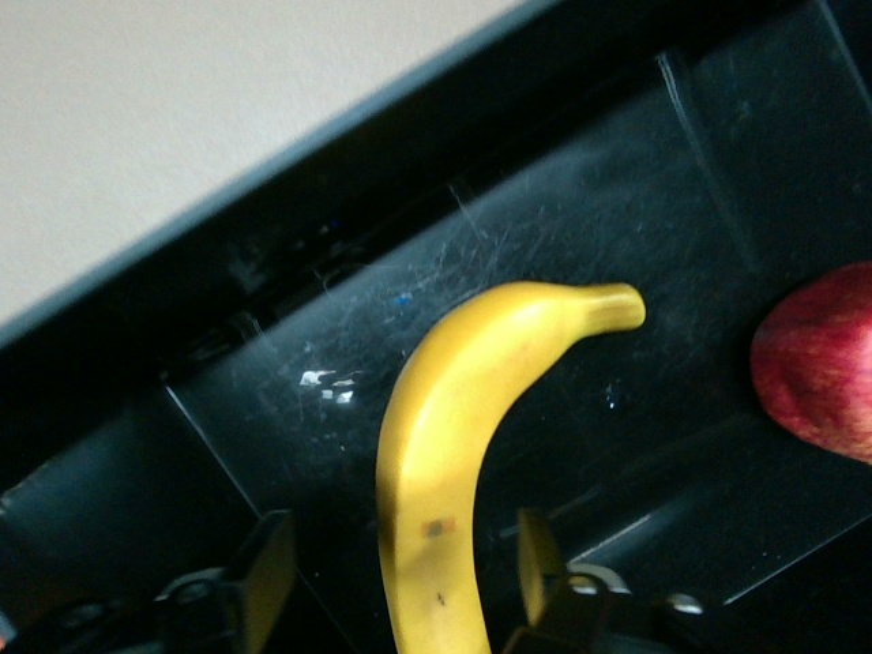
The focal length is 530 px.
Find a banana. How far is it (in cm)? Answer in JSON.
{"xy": [450, 450], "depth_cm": 16.2}
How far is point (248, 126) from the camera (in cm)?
19.8
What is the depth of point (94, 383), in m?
0.17
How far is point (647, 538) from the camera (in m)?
0.22
